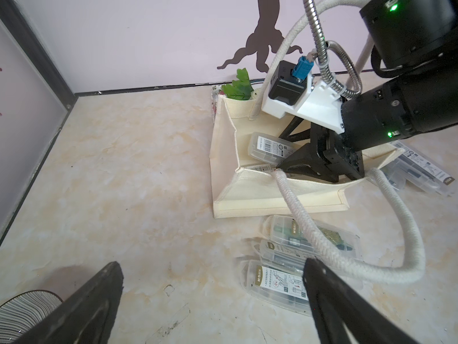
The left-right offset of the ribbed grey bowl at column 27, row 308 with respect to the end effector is 8.6 inches to the left.
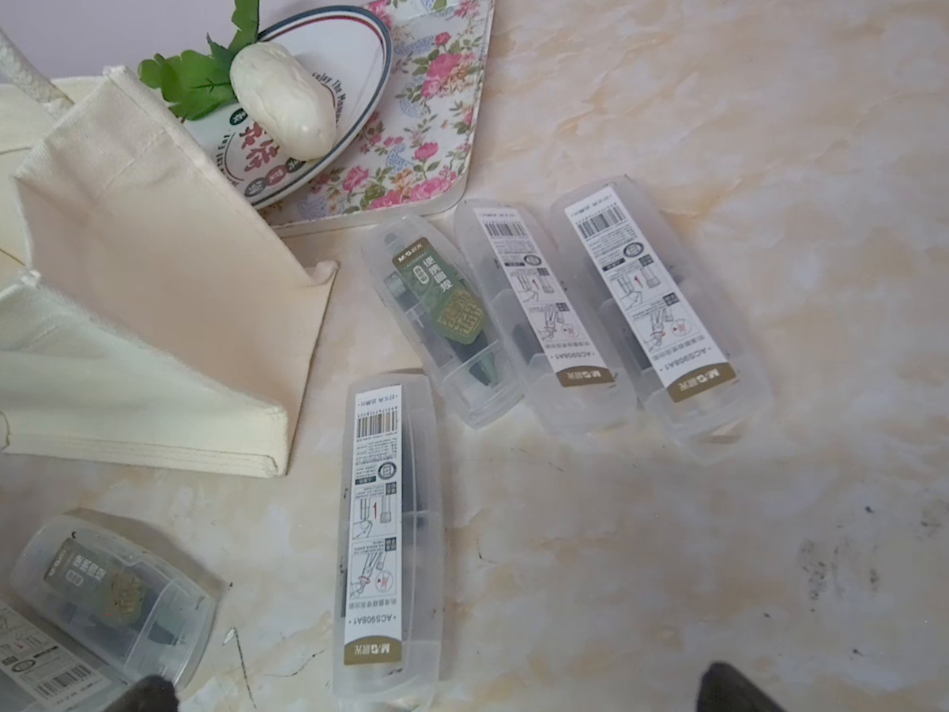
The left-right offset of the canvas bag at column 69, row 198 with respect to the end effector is 5.6 inches to the left.
